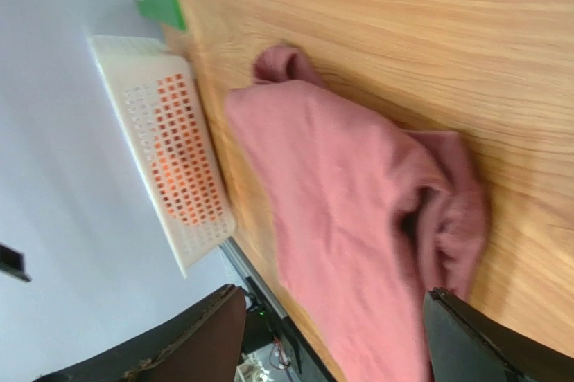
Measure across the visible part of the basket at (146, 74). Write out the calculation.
Real span ≈ 10.5 cm
Opposite edges: (134, 158), (207, 130)
Span in pixels = √((207 - 134)² + (158 - 130)²) = 78 px
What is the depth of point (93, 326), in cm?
93.3
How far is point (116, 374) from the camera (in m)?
0.077
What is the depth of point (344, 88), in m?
0.260
